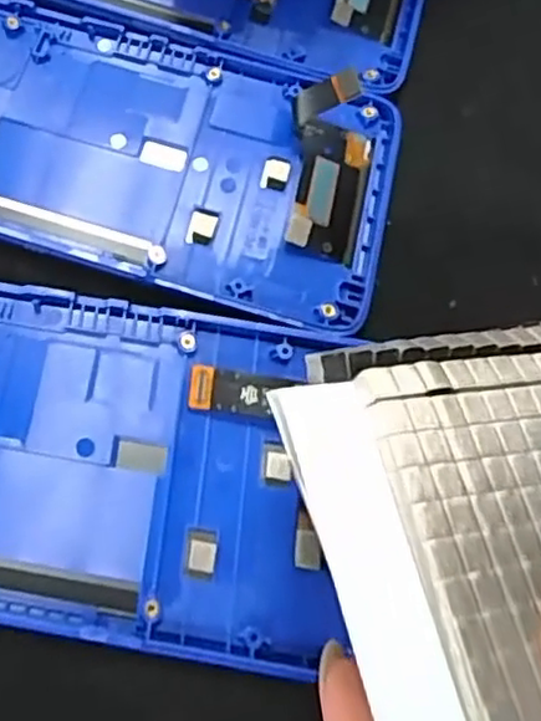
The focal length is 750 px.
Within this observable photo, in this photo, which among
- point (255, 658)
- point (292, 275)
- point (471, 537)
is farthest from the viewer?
point (292, 275)

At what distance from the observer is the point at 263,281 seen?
0.220 m

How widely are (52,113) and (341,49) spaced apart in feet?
0.322

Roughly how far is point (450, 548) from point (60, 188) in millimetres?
141

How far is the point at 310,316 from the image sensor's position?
221 millimetres

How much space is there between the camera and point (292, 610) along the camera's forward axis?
0.667 ft

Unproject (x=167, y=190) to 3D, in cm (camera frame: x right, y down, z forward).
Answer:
(-3.1, -5.1, 22.3)

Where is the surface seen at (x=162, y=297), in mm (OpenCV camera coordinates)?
(-31, -18, 213)

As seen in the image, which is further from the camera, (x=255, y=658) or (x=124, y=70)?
(x=124, y=70)

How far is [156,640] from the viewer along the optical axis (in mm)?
196

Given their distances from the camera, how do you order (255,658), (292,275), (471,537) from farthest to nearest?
(292,275) → (255,658) → (471,537)

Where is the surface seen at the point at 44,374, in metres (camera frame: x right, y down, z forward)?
(-0.062, 0.004, 0.205)

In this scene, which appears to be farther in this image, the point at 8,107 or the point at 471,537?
the point at 8,107

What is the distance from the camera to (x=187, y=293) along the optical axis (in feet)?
0.703

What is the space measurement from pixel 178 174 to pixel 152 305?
0.140 feet

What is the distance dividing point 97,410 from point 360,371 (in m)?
0.080

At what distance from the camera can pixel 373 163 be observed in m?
0.237

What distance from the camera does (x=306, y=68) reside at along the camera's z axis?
235mm

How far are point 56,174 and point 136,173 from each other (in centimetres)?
2.5

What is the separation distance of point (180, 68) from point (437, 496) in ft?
0.490

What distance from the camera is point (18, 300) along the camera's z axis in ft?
0.678

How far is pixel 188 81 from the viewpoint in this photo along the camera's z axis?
22.9cm

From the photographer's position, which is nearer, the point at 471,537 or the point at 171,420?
the point at 471,537
